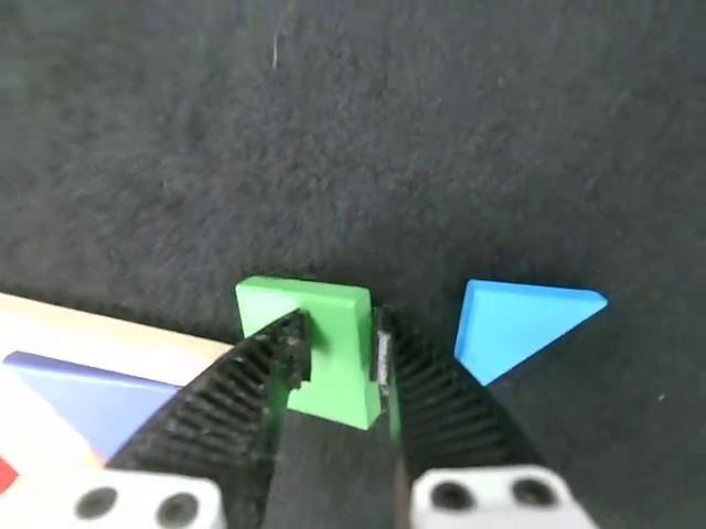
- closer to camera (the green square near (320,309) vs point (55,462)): the green square near (320,309)
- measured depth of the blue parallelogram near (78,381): 13.2 cm
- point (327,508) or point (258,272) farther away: point (327,508)
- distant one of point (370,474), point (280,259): point (370,474)
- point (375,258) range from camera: 13.0 cm
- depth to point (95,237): 12.8 cm
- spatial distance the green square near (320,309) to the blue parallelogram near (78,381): 6.8 cm
